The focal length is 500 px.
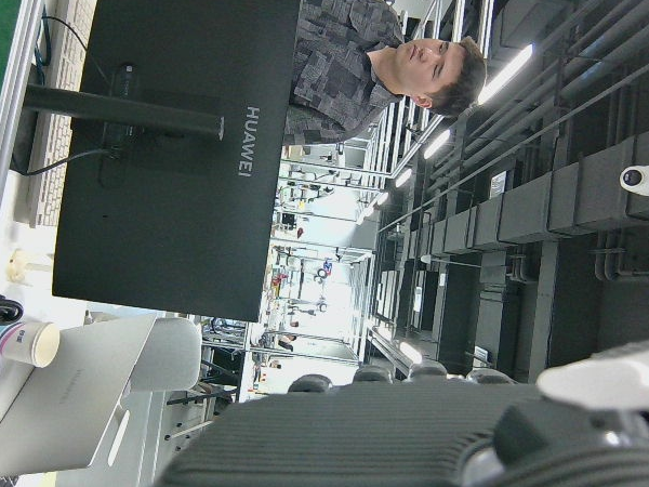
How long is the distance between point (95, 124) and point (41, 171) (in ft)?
0.367

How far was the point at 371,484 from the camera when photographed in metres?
0.078

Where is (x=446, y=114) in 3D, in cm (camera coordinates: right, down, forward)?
(31.8, -33.8, 131.3)

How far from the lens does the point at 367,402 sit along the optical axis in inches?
4.07

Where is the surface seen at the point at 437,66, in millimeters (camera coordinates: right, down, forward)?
(273, -427, 1213)

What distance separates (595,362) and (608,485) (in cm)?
3.4

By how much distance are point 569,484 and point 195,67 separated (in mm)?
792

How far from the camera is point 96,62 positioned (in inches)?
30.23

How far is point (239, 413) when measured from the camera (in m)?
0.101

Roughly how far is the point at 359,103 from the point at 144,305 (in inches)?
31.42

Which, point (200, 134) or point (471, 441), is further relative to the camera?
point (200, 134)

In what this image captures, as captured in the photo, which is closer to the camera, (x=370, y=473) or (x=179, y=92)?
(x=370, y=473)

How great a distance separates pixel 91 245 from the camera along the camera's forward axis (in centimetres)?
76.1

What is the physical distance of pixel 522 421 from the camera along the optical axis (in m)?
0.080

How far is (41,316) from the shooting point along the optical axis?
2.940 feet

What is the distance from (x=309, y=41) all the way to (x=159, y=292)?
2.639ft

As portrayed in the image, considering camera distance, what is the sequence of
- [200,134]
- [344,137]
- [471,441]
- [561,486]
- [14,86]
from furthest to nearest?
[344,137], [200,134], [14,86], [471,441], [561,486]

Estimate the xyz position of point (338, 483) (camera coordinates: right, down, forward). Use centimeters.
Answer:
(0.2, 3.8, 7.9)

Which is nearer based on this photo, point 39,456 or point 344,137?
point 39,456

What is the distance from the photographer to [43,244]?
872mm

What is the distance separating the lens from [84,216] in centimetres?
76.1

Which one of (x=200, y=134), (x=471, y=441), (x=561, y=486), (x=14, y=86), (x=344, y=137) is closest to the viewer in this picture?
(x=561, y=486)

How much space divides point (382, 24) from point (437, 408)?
4.419 feet
